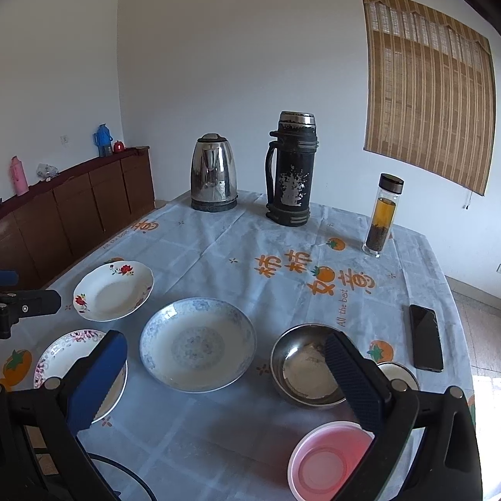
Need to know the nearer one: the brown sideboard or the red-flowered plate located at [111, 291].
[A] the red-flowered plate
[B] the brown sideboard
A
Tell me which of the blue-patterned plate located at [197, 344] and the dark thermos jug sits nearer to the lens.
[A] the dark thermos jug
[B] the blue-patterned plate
B
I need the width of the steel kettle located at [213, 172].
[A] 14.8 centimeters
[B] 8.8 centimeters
A
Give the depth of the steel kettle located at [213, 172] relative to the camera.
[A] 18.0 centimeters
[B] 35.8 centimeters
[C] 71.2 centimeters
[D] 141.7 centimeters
C
